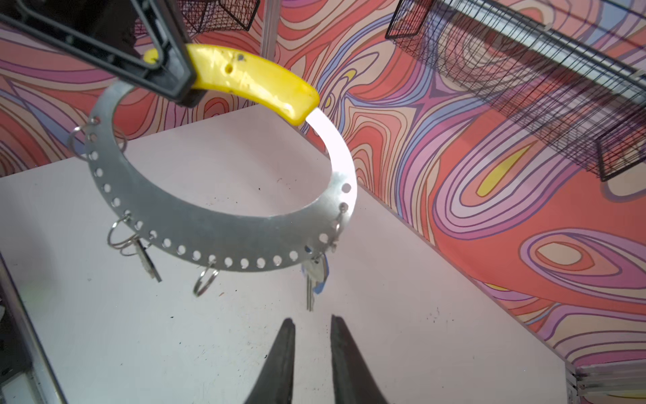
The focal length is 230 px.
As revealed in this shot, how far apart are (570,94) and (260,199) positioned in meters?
0.64

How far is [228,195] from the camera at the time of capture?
56.2 centimetres

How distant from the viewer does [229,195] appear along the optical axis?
0.56m

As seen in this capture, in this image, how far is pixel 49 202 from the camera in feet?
1.43

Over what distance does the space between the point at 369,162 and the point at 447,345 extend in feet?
1.58

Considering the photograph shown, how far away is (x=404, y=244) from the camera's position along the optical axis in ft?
2.07

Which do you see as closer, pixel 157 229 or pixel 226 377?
pixel 157 229

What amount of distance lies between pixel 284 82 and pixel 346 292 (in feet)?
1.55

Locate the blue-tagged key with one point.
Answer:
(314, 276)

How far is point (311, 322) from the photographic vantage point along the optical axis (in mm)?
439

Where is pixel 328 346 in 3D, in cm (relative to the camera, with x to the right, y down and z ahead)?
(3.5, 25.5, 42.4)

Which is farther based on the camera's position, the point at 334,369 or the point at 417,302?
the point at 417,302

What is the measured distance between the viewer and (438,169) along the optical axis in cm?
59.5

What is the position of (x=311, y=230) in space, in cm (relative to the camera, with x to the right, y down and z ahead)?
(0.0, 1.3, 10.6)

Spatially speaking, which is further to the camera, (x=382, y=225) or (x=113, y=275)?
(x=382, y=225)

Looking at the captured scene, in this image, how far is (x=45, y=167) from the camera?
47.5cm

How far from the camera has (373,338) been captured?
0.45 m

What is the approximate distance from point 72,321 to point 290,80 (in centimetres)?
48.6
